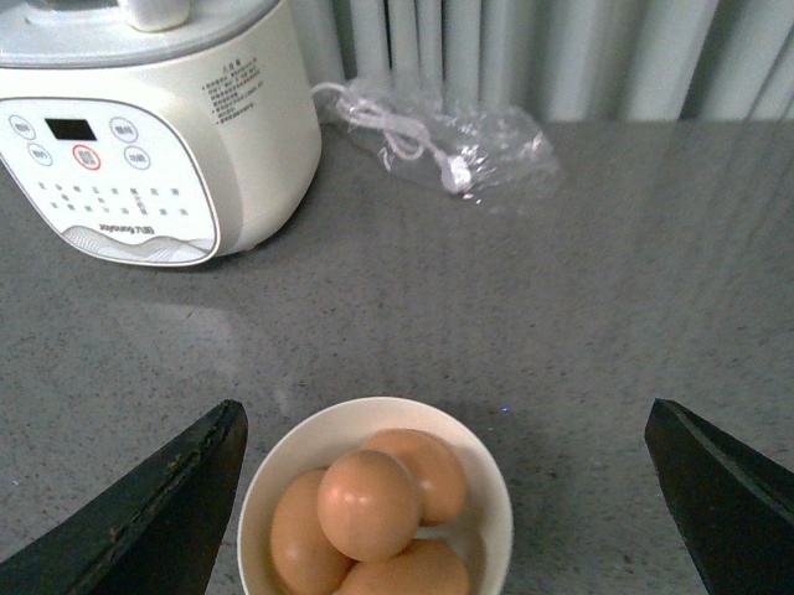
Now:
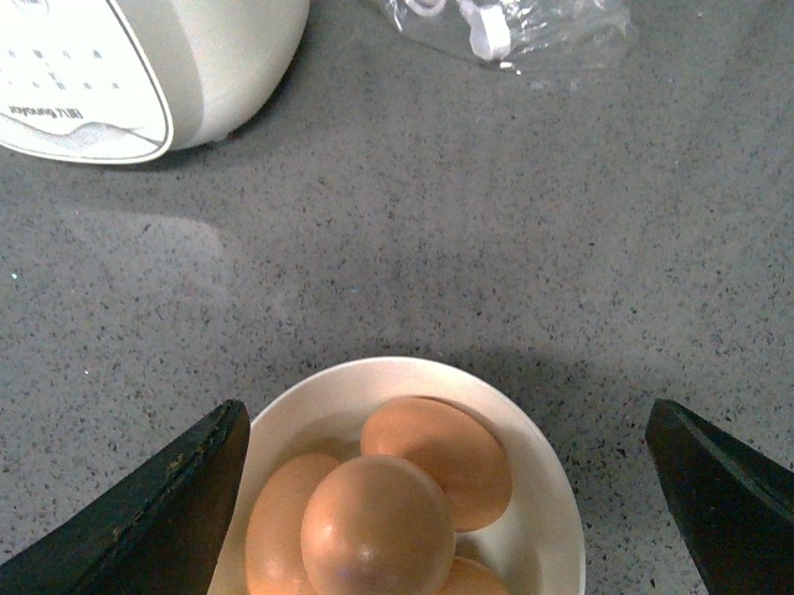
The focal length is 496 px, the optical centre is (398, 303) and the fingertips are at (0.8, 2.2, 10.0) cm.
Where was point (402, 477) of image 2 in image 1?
[388, 459]
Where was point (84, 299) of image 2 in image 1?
[139, 367]
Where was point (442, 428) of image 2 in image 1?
[415, 446]
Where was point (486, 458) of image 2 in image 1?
[448, 468]
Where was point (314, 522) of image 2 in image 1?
[327, 489]
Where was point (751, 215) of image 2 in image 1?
[649, 304]
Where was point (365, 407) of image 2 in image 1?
[359, 437]
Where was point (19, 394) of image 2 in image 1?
[85, 440]
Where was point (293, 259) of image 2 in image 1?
[305, 338]
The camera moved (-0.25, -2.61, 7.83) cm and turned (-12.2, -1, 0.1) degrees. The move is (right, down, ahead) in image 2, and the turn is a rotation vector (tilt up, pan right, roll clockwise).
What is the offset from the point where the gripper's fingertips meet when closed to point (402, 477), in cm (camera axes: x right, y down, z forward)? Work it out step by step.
Match in image 1: (388, 459)
Lens distortion: small
Corrected for the turn = (388, 459) rotated by (12.2, 1, -0.1) degrees = (397, 349)
Parallax in y = 349 - 477 = -128 px
Pixels from centre = 349 - 303 = 46 px
Depth = (focal length × move down - pixels from centre × move ahead) / parallax = (496 × (-2.61) - 46 × 7.83) / (-128) = (-1294.56 - 360.18) / (-128) = -1654.74 / (-128) = 12.9 cm
Right of the camera = (x - centre x) × depth / focal length = (402 - 398) × 12.9 / 496 = 0.1 cm
Down from the camera = (y - centre y) × depth / focal length = (477 - 303) × 12.9 / 496 = 4.5 cm
Offset = (right, down, depth) - fingertips = (0.1, 4.5, 12.9) - (0.8, 2.2, 10.0) = (-0.7, 2.3, 2.9) cm
If I closed now, would that point be between the fingertips? no
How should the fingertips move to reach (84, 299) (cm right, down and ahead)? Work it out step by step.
Match in image 1: (139, 367)
Lens distortion: small
Corrected for the turn = (139, 367) rotated by (12.2, 1, -0.1) degrees = (151, 261)
Parallax in x = 151 - 84 = 67 px
Pixels from centre = 151 - 398 = -247 px
Depth = (focal length × move right - pixels from centre × move ahead) / parallax = (496 × (-0.25) - (-247) × 7.83) / 67 = (-124 - (-1934.01)) / 67 = 1810.01 / 67 = 27.0 cm
Right of the camera ≈ -17.3 cm
Down from the camera ≈ -0.2 cm
Offset = (right, down, depth) - fingertips = (-17.3, -0.2, 27.0) - (0.8, 2.2, 10.0) = (-18.1, -2.4, 17.0) cm
If I closed now, would that point be between the fingertips? no
